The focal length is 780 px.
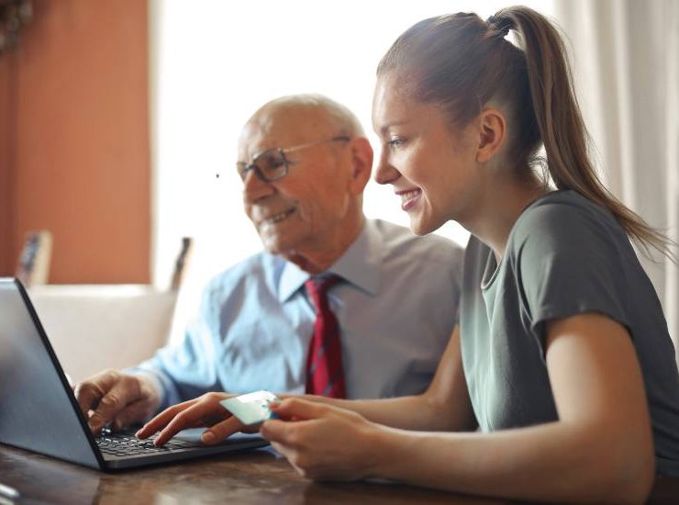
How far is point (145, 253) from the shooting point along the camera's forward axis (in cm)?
341

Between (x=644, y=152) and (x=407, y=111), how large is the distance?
1.07 m

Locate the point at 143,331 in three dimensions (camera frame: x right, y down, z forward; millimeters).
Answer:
(-551, 223, 2188)

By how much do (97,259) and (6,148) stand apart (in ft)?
2.86

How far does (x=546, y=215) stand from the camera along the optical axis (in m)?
0.96

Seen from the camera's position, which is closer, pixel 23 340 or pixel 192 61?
pixel 23 340

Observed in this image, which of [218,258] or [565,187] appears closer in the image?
[565,187]

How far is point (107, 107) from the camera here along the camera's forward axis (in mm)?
3549

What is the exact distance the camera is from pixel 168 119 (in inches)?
128

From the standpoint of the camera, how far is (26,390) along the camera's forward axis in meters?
1.13

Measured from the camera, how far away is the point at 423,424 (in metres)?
1.33

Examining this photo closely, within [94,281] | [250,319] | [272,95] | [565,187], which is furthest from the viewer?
[94,281]

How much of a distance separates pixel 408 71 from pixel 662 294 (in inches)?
44.1

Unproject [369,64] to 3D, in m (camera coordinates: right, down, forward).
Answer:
(0.10, -0.63, 2.62)

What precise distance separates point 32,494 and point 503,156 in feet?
2.51

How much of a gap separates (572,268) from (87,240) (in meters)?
3.08

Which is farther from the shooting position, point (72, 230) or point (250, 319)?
point (72, 230)

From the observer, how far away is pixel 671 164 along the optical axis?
1.90 m

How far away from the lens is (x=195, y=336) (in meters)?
1.92

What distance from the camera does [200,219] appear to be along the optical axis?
3.08 m

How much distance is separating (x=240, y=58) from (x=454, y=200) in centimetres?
205

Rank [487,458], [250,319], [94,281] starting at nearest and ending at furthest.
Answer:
[487,458] → [250,319] → [94,281]

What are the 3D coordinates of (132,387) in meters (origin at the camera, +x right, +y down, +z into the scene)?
(-0.40, 0.26, 1.50)
